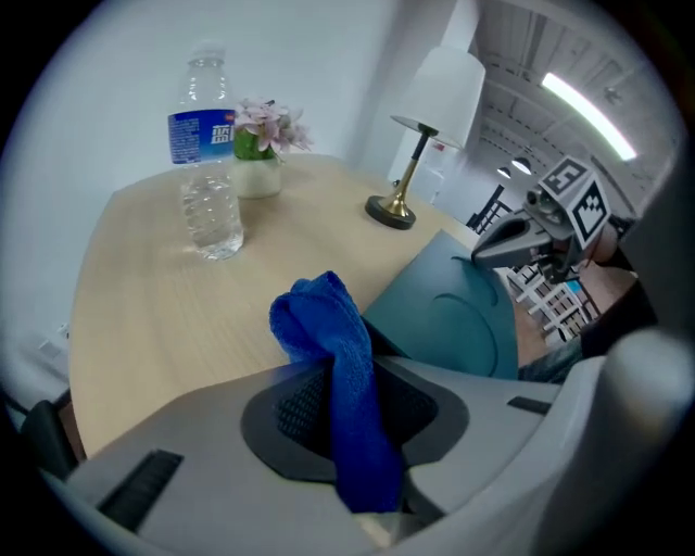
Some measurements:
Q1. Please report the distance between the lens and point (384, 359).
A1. approx. 9.5 cm

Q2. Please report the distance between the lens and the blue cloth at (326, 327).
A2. approx. 10.0 cm

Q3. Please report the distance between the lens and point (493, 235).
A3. approx. 18.5 cm

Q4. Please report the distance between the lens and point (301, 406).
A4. approx. 6.6 cm

